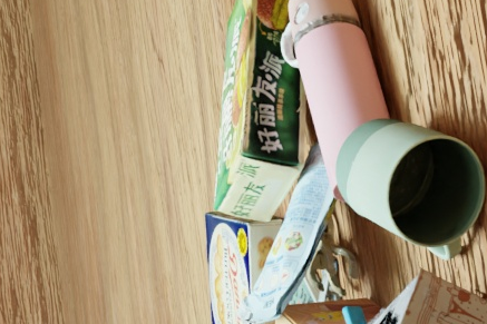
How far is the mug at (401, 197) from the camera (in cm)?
78.9
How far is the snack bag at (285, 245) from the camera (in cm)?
93.5
